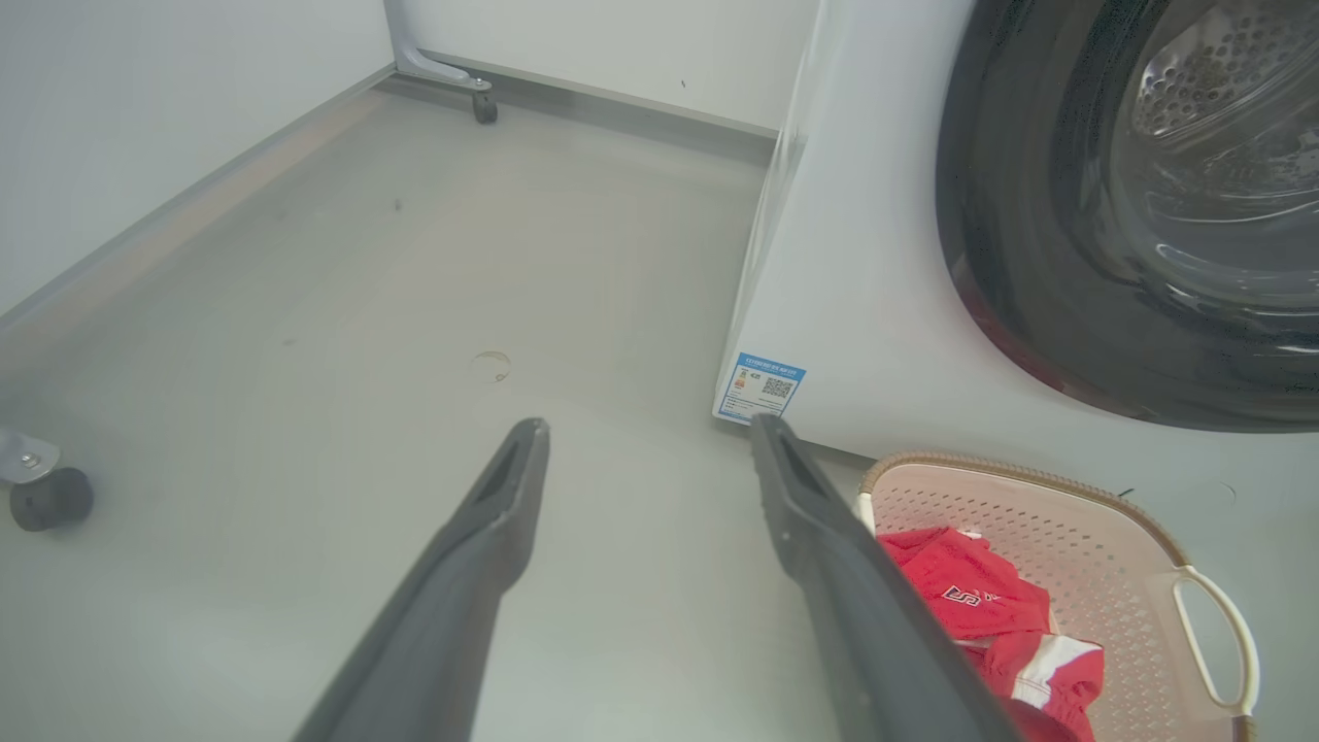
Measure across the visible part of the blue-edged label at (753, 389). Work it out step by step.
Real span ≈ 6.7 cm
Endpoints: (729, 381), (788, 401)
Span in pixels = √((788 − 729)² + (401 − 381)²) = 62 px
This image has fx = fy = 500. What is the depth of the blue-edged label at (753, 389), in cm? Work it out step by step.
Depth = focal length × real span / span in pixels = 500 × 6.7 / 62 = 54.0 cm
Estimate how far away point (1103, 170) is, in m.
0.286
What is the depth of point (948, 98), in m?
0.274
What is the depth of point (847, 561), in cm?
6.8
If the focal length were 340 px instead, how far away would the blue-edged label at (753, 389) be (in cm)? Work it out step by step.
Depth = focal length × real span / span in pixels = 340 × 6.7 / 62 = 36.7 cm
